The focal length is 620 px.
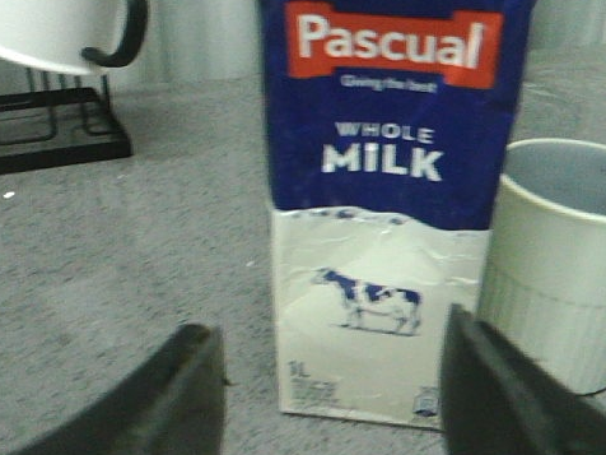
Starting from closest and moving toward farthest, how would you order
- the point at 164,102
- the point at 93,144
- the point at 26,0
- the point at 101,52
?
the point at 26,0 < the point at 101,52 < the point at 93,144 < the point at 164,102

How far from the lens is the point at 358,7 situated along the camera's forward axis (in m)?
0.162

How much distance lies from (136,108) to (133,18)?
0.660ft

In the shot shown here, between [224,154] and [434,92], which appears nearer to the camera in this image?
[434,92]

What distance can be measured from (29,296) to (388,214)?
0.729 ft

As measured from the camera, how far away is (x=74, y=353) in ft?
0.990

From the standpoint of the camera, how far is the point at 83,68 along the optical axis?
0.401 meters

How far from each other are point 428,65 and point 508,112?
27mm

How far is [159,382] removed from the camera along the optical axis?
90 millimetres

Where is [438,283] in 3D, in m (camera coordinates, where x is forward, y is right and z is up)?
(0.214, 0.047, -0.019)

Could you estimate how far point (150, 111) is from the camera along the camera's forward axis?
0.577 meters

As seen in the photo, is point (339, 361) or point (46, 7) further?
point (46, 7)

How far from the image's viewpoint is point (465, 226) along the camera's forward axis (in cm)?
19.9

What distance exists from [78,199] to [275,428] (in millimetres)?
237

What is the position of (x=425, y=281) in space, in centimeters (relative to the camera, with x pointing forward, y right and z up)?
(21.4, 4.2, -1.8)

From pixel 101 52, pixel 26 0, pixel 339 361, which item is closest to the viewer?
pixel 339 361

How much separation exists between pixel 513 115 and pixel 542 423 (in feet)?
0.384

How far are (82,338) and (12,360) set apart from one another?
3.1 cm

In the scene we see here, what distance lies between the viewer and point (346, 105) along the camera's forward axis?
0.587ft

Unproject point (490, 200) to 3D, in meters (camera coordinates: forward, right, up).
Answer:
(0.193, 0.059, 0.008)

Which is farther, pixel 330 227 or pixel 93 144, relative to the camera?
pixel 93 144

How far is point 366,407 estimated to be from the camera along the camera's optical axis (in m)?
0.262

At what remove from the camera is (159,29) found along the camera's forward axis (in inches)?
25.13
